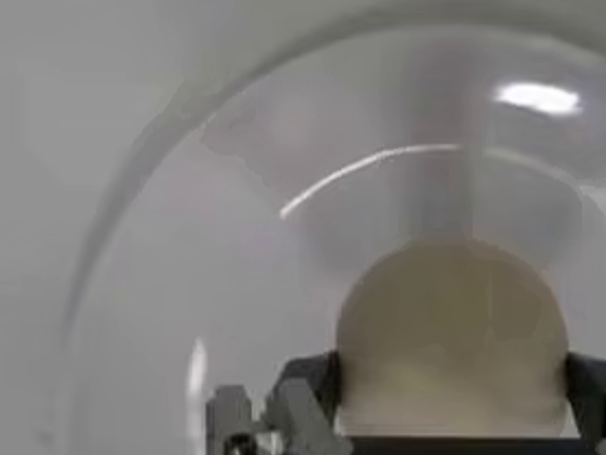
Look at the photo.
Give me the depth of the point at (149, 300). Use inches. 12.1in
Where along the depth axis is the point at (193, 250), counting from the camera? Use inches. 12.1in
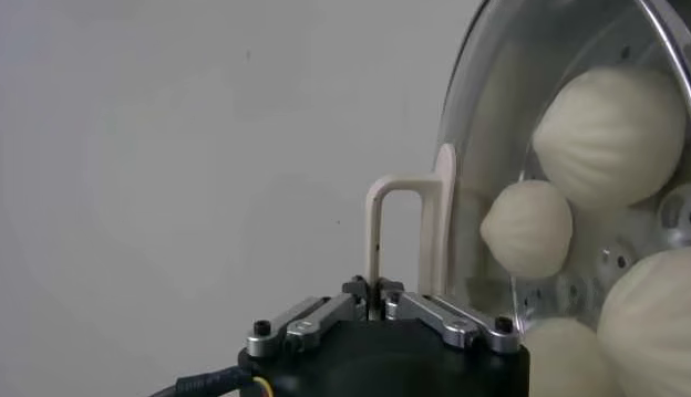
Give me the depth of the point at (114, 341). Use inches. 23.7in
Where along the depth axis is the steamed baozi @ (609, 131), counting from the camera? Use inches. 6.7in
